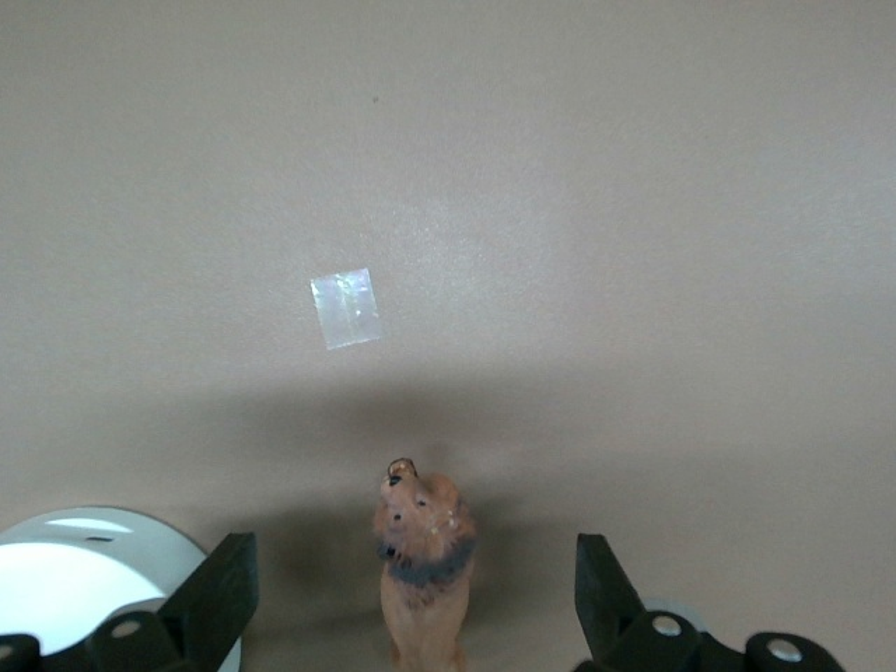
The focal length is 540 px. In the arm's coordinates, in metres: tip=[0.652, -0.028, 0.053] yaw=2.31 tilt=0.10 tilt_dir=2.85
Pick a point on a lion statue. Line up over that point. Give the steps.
Lion statue: pixel (420, 574)
Spot straight below the gripper: (418, 547)
Error right in the image ≈ 0.001 m
Error up in the image ≈ -0.006 m
Image right, in the arm's axes = (cos(yaw), sin(yaw)) = (cos(2.31), sin(2.31)) = (-0.674, 0.739)
Image up, in the arm's axes = (-sin(yaw), cos(yaw)) = (-0.739, -0.674)
Move = error right × image right + error up × image up = 0.001 × (-0.674, 0.739) + (-0.006) × (-0.739, -0.674) = (0.004, 0.005) m
New position = tip + move = (0.652, -0.028) + (0.004, 0.005) = (0.656, -0.023) m
Length of the move = √(0.004² + 0.005²) = 0.006 m
Lined up before moving (within 0.02 m)? 0.006 < 0.02, so yes
